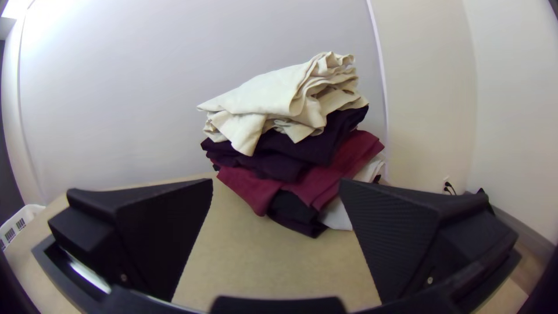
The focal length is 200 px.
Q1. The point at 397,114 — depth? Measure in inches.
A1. Roughly 27.3 inches.

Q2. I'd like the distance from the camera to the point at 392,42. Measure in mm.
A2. Roughly 623 millimeters.

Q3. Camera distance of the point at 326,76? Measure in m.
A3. Roughly 0.257 meters.

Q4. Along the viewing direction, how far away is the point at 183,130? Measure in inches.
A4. Roughly 22.9 inches.

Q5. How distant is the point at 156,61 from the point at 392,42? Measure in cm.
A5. Roughly 84.2 centimeters.

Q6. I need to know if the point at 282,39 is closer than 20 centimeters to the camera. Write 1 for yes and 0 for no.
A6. 0

